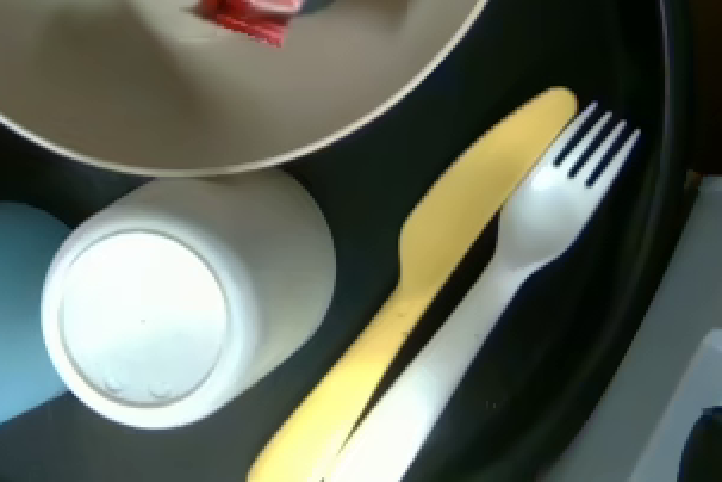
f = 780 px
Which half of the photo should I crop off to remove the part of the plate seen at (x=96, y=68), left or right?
left

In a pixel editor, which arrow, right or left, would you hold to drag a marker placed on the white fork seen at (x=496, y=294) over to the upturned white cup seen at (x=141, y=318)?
left

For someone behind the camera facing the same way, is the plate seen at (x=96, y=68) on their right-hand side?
no

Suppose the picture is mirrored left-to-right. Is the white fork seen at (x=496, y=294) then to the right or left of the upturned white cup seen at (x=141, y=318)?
left

